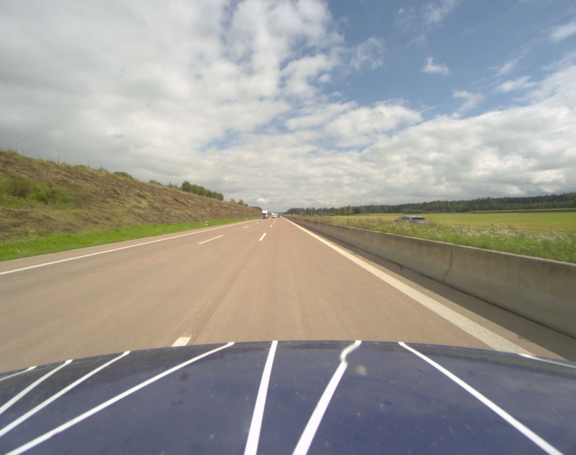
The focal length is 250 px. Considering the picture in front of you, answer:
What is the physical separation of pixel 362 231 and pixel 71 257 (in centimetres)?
1340

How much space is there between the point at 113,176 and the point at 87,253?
35.2m

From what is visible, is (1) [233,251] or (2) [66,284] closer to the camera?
(2) [66,284]

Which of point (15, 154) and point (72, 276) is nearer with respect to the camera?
point (72, 276)

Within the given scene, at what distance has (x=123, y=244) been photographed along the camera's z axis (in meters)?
16.2

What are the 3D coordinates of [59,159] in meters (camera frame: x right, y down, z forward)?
(-29.65, -8.77, 29.92)

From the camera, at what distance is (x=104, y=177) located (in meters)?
36.8

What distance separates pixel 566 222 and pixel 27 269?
91.7 meters

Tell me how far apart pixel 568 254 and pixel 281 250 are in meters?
8.76

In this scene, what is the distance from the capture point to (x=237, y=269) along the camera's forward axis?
7.63 meters

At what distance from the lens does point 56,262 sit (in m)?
9.80

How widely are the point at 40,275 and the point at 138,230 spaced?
2051cm

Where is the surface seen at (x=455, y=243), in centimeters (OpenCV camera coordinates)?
(379, 36, 588)

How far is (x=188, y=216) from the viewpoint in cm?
4738

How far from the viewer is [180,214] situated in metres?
44.6

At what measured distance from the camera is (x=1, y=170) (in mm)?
20048

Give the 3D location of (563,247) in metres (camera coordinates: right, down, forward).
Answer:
(4.46, 0.32, 4.27)

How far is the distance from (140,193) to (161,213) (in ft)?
21.9

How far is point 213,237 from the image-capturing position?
19811mm

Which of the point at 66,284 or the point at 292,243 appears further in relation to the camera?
the point at 292,243

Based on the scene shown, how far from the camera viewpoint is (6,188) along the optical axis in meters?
16.6

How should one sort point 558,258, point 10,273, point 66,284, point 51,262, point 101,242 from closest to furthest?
point 558,258
point 66,284
point 10,273
point 51,262
point 101,242

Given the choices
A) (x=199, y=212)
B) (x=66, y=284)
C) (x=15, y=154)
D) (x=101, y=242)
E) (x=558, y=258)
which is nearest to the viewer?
(x=558, y=258)
